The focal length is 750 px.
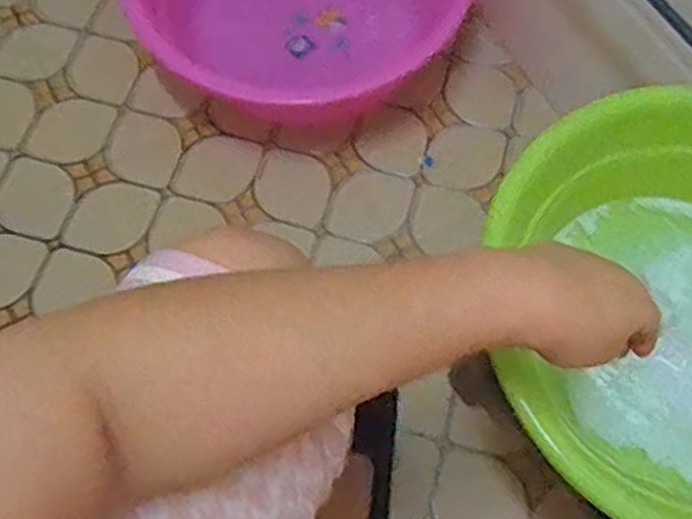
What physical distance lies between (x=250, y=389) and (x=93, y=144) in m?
0.753

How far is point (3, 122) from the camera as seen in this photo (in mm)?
1029

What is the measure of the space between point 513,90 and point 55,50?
2.119ft

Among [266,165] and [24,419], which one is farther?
[266,165]

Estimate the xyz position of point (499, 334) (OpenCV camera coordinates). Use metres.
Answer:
(0.077, 0.037, 0.382)

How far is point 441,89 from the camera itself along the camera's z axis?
1.030 m

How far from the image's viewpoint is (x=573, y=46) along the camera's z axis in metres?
0.995

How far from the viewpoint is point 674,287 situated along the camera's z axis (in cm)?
63.3

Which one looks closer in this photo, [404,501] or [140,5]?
[404,501]

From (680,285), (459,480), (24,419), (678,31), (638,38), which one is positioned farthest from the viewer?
(638,38)

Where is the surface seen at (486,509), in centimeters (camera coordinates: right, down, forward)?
(15.1, 26.5, 83.0)

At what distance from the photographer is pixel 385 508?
82.8 cm

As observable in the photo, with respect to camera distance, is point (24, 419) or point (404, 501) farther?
point (404, 501)

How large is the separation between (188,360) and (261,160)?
674mm

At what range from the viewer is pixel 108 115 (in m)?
1.038

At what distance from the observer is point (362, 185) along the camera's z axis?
0.996m

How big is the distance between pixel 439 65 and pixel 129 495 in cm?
80.5

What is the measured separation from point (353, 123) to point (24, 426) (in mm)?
743

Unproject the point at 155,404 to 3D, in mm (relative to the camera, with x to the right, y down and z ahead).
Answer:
(-86, 64, 355)

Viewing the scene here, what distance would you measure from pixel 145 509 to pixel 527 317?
22.7cm

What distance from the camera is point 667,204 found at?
2.180ft

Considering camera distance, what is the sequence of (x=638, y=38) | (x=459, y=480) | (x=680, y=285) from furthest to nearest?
(x=638, y=38), (x=459, y=480), (x=680, y=285)

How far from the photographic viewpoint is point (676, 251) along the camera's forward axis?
644 mm
